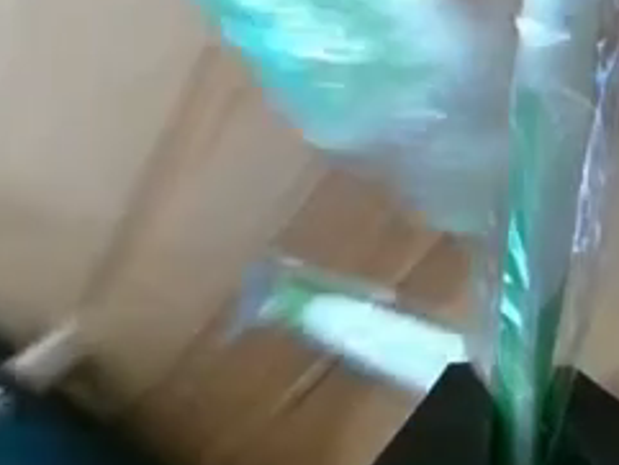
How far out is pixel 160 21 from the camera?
0.536ft

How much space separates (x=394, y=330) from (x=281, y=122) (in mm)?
47

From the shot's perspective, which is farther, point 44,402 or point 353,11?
point 44,402

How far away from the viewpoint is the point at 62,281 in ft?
0.706

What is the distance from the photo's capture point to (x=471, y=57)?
13.4 centimetres

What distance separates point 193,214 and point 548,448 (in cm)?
11.3

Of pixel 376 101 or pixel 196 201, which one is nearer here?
pixel 376 101

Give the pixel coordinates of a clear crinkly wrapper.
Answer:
(553,106)

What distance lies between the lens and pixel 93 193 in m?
0.195

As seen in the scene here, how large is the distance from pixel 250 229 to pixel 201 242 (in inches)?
0.57

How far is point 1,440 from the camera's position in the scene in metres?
0.220

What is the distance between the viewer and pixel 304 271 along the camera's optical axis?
0.173 metres

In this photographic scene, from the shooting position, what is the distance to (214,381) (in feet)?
0.668

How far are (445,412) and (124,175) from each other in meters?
0.119

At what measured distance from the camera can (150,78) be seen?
17.1 centimetres

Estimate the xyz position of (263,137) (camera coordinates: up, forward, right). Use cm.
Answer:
(1.8, 16.3, -0.8)

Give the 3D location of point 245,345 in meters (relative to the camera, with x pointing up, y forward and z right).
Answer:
(-0.026, 0.193, -0.014)
